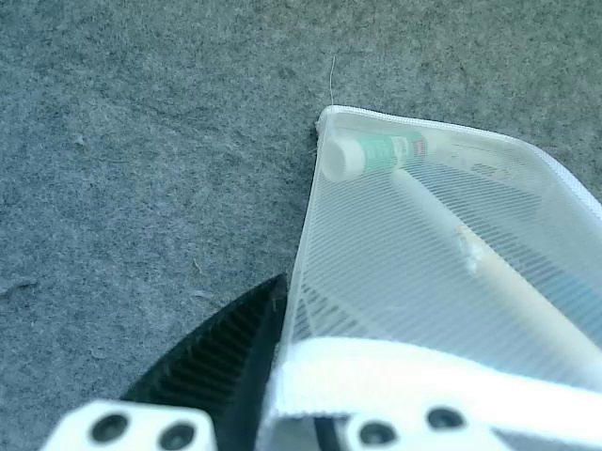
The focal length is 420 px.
Q: How far is the surface at x=27, y=151 from where the picture was taken in millimeters? Reply in plain English.
A: 258mm from the camera.
Q: How far does the camera sit from the surface at x=597, y=54 in millimeters? Reply in plain English.
A: It's about 263mm away.
Q: Give me the range from the camera to the surface at x=562, y=177. Give it in millimeters. Reply in plain English.
A: It's roughly 257mm from the lens.
